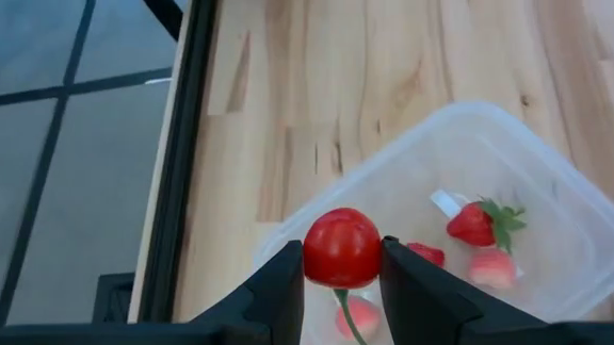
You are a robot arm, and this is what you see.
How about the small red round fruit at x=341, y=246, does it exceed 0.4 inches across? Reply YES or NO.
YES.
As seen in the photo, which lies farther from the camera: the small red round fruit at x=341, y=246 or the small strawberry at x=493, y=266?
The small strawberry.
